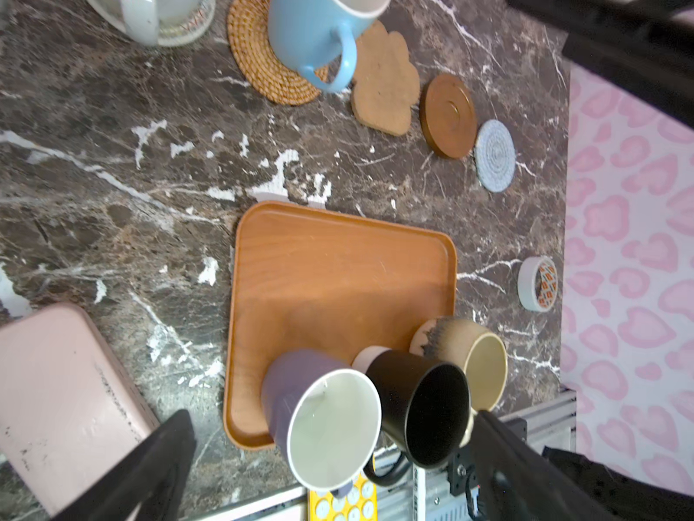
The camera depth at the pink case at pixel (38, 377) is nineteen centimetres.
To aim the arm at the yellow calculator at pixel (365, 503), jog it four centimetres right and twenty-nine centimetres down.
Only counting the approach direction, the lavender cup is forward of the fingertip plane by fifteen centimetres.
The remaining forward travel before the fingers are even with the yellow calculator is twelve centimetres.
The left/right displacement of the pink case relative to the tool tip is nineteen centimetres left.
